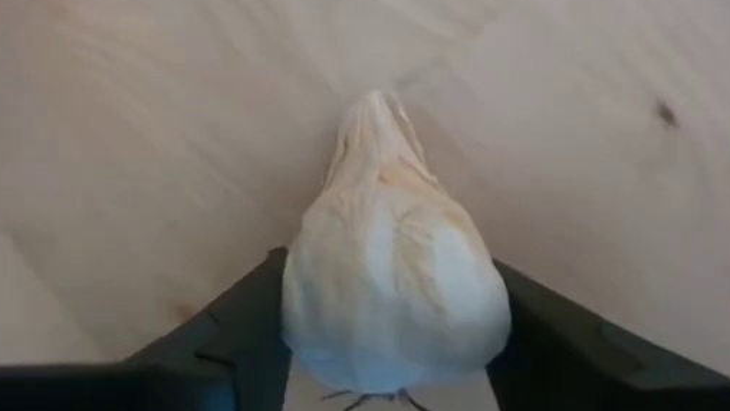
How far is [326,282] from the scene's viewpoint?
0.083 m

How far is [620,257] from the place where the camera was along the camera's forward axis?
11.9 centimetres

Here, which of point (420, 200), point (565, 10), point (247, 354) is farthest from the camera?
point (565, 10)

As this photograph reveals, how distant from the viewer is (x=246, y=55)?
11.7 cm

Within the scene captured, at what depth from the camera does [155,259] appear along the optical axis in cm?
12.3

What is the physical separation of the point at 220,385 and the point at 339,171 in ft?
0.191

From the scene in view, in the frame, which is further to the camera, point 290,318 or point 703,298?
point 703,298

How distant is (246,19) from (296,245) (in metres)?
0.064

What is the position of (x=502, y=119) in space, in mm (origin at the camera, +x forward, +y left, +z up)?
(117, -34, 21)

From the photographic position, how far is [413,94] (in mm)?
117

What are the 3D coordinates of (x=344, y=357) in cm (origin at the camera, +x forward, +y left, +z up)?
(8.2, 0.4, -2.6)

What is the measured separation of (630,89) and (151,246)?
0.128m

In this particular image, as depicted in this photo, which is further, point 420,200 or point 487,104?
point 487,104

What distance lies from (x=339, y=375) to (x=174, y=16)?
9.7 cm

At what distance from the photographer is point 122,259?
12.3 cm

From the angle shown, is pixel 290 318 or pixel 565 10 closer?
pixel 290 318

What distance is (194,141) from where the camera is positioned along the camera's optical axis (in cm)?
11.9

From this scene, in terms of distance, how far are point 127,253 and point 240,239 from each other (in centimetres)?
3.2

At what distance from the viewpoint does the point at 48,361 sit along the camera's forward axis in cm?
12.7

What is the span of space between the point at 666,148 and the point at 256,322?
0.106 meters

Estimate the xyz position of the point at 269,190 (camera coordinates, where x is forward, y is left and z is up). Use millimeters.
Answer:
(120, 25, 4)

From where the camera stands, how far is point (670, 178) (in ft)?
0.383

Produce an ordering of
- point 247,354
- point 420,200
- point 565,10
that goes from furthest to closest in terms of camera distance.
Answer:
point 565,10, point 420,200, point 247,354
